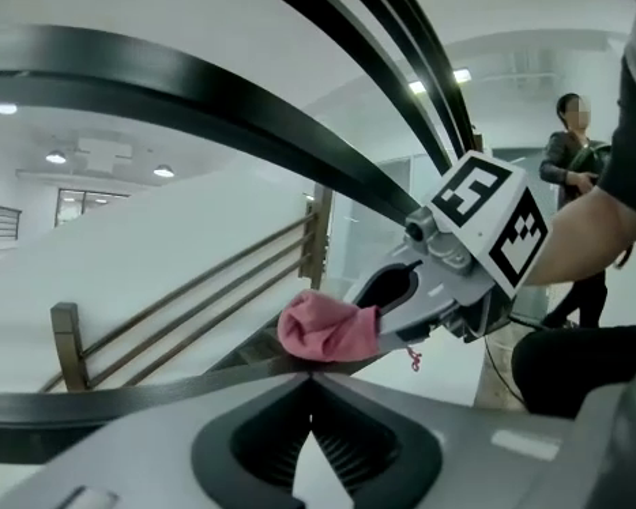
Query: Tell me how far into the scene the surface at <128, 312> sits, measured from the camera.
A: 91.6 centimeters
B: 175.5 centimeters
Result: A: 91.6 centimeters
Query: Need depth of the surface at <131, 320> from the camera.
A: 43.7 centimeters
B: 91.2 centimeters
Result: B: 91.2 centimeters
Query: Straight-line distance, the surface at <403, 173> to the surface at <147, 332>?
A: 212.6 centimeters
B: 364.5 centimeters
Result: B: 364.5 centimeters
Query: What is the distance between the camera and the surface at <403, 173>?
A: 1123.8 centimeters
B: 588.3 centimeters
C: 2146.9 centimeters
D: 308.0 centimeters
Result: D: 308.0 centimeters
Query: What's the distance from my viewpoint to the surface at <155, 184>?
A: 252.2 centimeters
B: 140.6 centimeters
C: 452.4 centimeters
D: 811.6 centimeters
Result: C: 452.4 centimeters
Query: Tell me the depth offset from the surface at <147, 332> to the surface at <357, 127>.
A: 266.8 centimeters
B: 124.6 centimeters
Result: A: 266.8 centimeters
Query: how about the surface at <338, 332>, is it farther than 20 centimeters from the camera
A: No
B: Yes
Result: A: No
